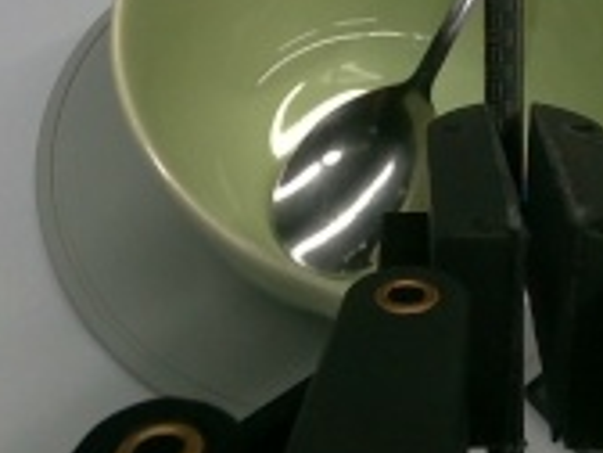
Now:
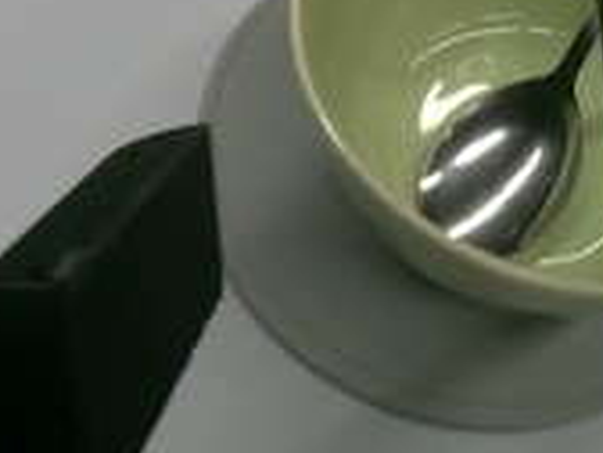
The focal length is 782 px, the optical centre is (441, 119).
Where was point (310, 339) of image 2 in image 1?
[156, 370]
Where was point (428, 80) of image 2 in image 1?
[281, 91]
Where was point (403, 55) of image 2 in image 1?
[256, 65]
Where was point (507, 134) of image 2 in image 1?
[361, 145]
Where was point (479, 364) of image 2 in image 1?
hidden
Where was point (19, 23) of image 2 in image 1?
out of view
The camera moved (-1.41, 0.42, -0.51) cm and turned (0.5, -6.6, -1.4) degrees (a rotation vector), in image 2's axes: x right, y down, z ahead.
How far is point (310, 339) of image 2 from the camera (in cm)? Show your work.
Match in image 1: (156, 370)
Lens distortion: small
Corrected for the turn = (156, 370) rotated by (-0.5, 6.6, 1.4) degrees = (248, 363)
Disparity in x = 248 - 310 = -62 px
Pixels from centre = 248 - 441 = -193 px
Depth = (focal length × move right - pixels from centre × move ahead) / disparity = (782 × (-1.41) - (-193) × (-0.51)) / (-62) = (-1102.62 - 98.43) / (-62) = -1201.05 / (-62) = 19.4 cm
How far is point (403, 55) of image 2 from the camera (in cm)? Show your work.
Match in image 1: (256, 65)
Lens distortion: small
Corrected for the turn = (256, 65) rotated by (-0.5, 6.6, 1.4) degrees = (350, 70)
Disparity in x = 350 - 403 = -53 px
Pixels from centre = 350 - 441 = -91 px
Depth = (focal length × move right - pixels from centre × move ahead) / disparity = (782 × (-1.41) - (-91) × (-0.51)) / (-53) = (-1102.62 - 46.41) / (-53) = -1149.03 / (-53) = 21.7 cm
